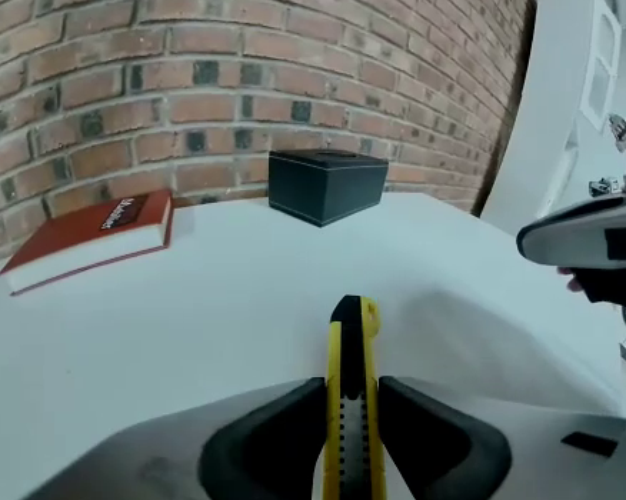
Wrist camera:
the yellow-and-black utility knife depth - 8.1 cm
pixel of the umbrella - No umbrella in this image
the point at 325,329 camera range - 16.3 cm
